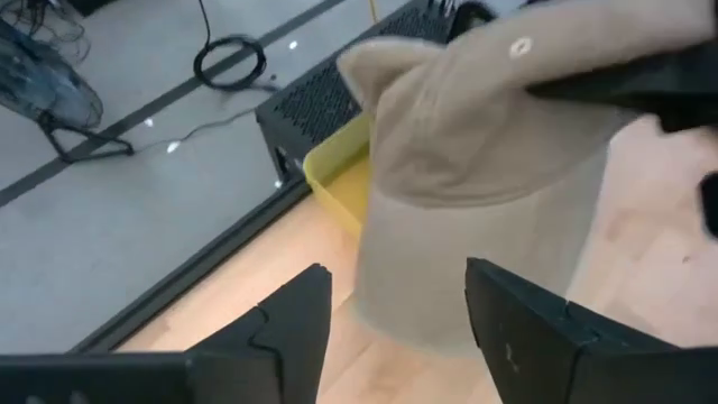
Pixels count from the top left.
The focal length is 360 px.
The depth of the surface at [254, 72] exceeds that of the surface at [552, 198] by 4.2 ft.
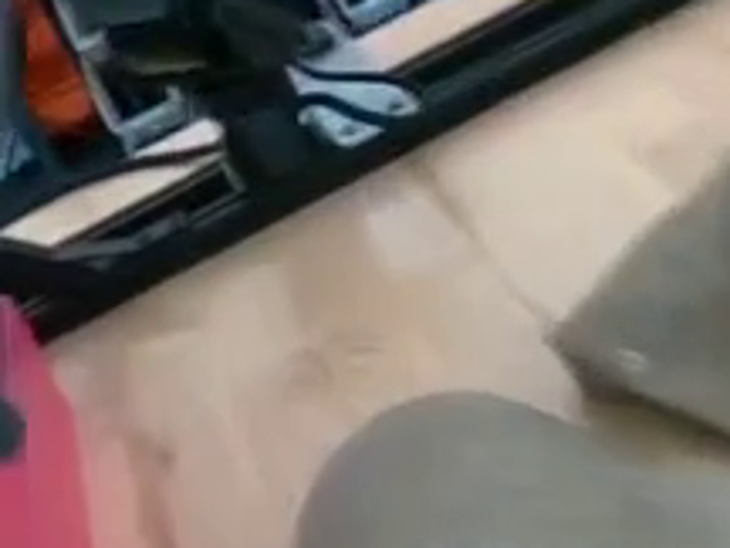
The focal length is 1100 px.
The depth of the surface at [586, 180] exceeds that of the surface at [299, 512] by 0.4 ft.
